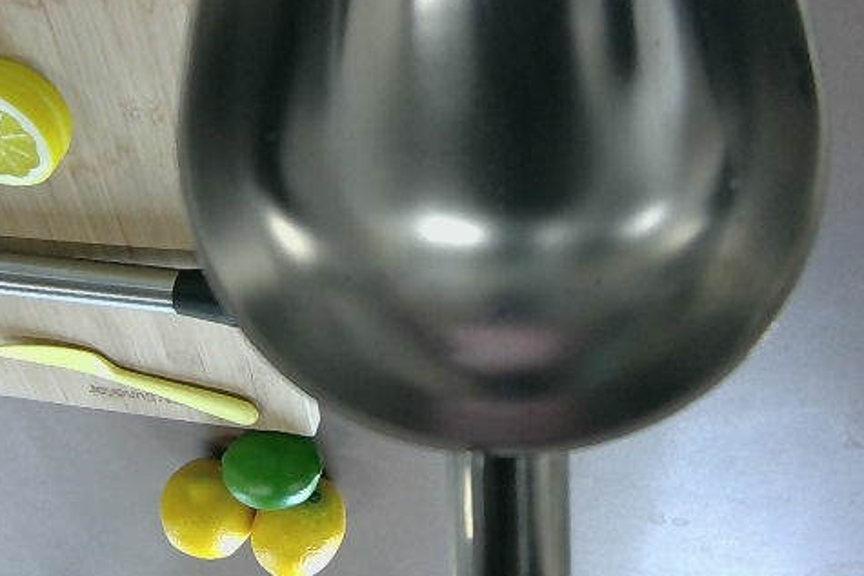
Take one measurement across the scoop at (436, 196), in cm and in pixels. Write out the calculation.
Actual size ≈ 12.2 cm
Opposite edges: (188, 196), (817, 196)
Size in pixels = 817 − 188 = 629 px
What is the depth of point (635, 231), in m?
0.142
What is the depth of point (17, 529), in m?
0.761
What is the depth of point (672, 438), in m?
0.516
